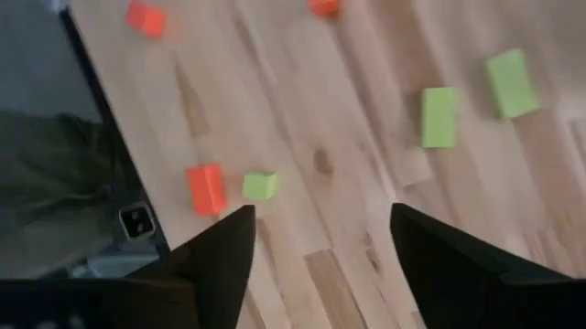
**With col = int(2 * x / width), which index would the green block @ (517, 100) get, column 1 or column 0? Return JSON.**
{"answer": "column 1"}

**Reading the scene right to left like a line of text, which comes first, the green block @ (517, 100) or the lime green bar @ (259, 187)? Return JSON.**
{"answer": "the green block"}

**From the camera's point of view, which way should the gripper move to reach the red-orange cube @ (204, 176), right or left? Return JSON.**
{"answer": "left"}

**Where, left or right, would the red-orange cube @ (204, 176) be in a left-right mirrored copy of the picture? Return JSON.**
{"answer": "right"}

